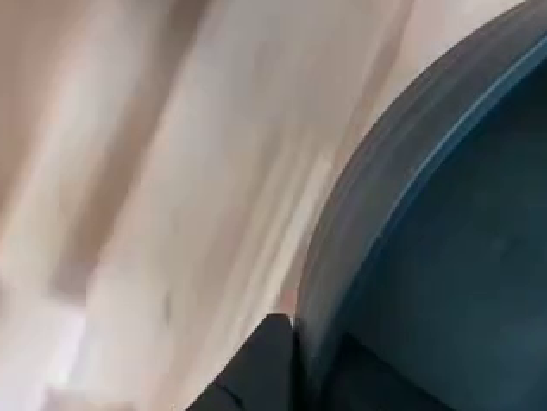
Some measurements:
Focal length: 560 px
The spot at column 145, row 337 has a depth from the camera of 0.263 m.
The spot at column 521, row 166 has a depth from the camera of 0.127 m.
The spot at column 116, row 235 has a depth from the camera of 0.254 m.
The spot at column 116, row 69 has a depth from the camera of 0.249 m.
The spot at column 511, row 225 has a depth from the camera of 0.132 m.
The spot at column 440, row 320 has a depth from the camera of 0.133 m.
